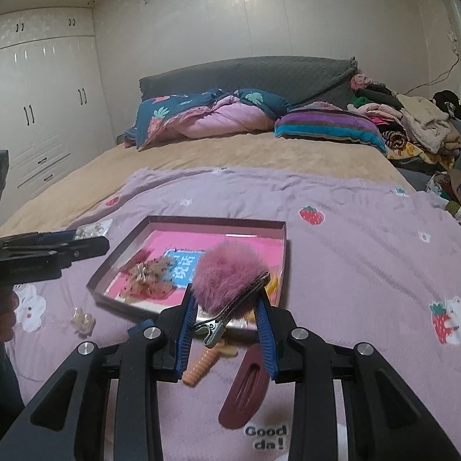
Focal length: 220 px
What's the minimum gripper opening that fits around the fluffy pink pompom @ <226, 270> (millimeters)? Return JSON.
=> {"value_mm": 35}
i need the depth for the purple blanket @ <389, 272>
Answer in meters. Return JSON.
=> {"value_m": 0.298}
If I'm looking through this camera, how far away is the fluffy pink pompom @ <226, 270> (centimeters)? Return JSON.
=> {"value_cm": 10.2}
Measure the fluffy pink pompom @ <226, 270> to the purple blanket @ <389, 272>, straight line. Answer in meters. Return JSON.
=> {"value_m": 0.343}
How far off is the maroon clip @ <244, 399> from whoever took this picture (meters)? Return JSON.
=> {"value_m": 0.191}
